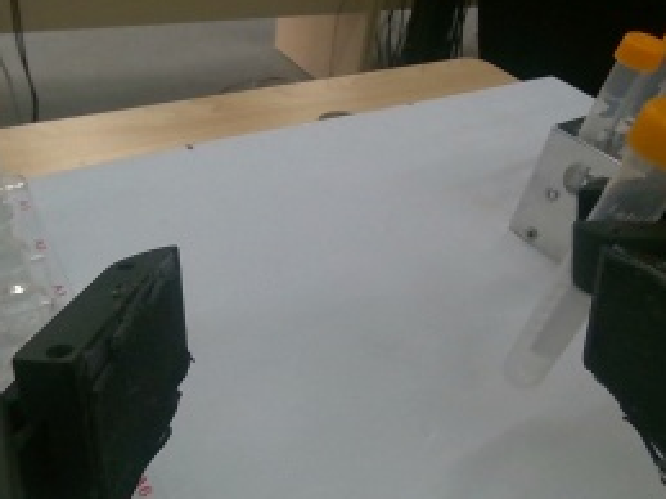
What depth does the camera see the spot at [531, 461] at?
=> Estimated at 23.1 cm.
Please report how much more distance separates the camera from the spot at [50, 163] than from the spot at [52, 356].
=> Roughly 31.1 cm farther from the camera.
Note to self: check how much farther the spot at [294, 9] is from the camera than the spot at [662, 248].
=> Roughly 146.7 cm.
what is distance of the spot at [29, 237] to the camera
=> Depth: 18.8 cm.
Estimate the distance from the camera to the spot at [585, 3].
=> I'd estimate 115.3 cm.
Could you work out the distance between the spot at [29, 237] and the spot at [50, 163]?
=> I get 21.6 cm.
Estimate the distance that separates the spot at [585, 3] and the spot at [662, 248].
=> 121.2 cm
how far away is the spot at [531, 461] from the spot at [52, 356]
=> They're about 21.6 cm apart.
